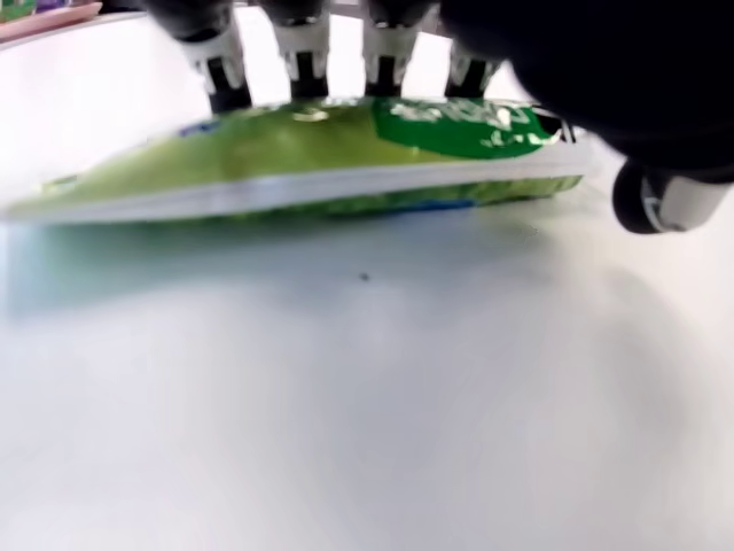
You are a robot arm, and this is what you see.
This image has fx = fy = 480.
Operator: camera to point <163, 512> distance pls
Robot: Approximately 6.5 cm.
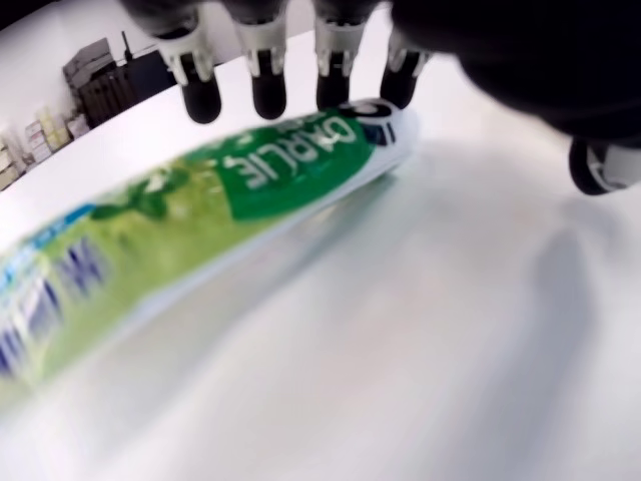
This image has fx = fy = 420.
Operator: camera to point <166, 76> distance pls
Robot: Approximately 377.4 cm.
